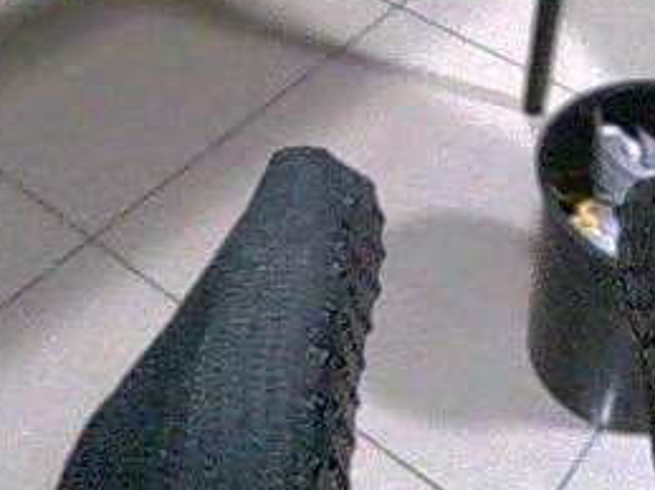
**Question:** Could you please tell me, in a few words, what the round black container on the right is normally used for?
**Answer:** Holding rubbish

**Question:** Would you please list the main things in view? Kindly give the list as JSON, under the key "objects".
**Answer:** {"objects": ["dark textured gripper fingers", "black bin with items inside", "light tiled floor", "dark thin leg or pole"]}

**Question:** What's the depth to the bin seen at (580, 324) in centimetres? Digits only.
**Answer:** 87.8

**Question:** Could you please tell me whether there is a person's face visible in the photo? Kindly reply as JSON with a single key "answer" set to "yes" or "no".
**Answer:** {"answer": "no"}

